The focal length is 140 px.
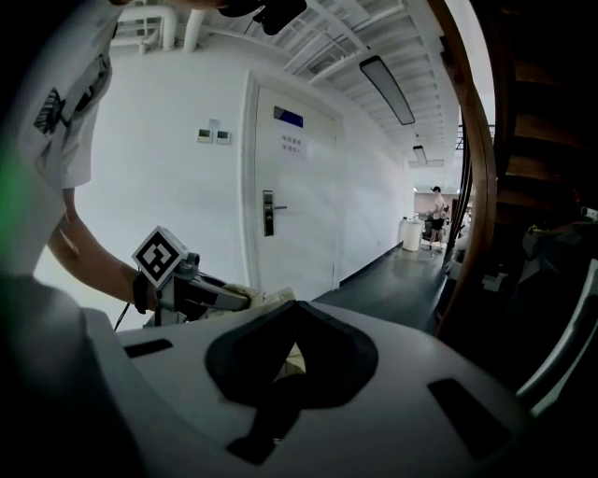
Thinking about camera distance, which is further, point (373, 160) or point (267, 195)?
point (373, 160)

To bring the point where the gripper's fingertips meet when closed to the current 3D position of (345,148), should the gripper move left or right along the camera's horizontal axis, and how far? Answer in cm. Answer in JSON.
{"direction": "right", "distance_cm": 54.9}

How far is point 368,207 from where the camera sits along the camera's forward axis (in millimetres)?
1904

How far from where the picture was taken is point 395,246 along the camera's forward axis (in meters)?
3.15

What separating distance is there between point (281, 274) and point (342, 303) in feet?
2.58

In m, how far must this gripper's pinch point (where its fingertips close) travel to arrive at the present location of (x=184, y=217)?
0.88

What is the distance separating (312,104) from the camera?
1.06 metres

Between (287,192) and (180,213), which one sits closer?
(180,213)

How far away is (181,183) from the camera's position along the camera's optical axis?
63.8 centimetres

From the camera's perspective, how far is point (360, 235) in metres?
1.85

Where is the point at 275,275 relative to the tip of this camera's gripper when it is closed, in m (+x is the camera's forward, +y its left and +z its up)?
(1.012, 0.183, -0.295)

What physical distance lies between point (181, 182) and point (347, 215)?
156.1 cm

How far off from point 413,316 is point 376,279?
0.80 m

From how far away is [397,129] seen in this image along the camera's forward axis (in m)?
1.95

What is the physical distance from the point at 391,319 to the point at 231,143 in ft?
6.46

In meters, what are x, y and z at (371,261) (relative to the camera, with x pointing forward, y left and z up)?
(2.254, -1.273, -0.491)

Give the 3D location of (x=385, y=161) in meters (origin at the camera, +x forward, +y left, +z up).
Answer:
(2.189, -1.617, 1.334)

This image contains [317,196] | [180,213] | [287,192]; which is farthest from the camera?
[317,196]

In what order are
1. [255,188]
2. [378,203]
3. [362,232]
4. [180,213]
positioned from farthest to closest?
[378,203], [362,232], [255,188], [180,213]

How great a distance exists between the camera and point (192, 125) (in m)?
0.59

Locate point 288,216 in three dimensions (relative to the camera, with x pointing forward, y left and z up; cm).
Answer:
(111.0, 8.0, 14.1)

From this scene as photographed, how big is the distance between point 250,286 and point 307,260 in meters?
0.57

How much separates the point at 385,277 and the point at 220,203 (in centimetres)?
226.2

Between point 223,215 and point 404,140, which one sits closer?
point 223,215

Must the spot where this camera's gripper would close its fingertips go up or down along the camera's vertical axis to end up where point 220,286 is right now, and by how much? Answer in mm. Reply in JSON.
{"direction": "down", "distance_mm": 39}

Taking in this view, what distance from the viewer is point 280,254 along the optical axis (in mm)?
1120

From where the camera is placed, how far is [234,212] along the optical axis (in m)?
0.86
